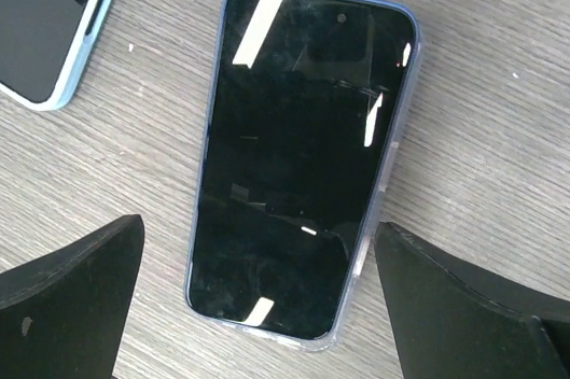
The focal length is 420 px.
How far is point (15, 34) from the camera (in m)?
0.190
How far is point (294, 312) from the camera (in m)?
0.187
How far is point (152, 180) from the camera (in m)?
0.204
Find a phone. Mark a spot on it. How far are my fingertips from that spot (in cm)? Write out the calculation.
Where the fingertips would meet: pixel (256, 230), depth ≈ 14.9 cm
Phone: pixel (301, 158), depth ≈ 16.9 cm
Ahead = object depth - fingertip depth = 16.9 - 14.9 = 2.0 cm
Right of the fingertips ≈ 1.7 cm
Down from the fingertips ≈ -2.6 cm
Distance = √(ahead² + right² + down²) = √(2.0² + 1.7² + (-2.6)²) = 3.7 cm
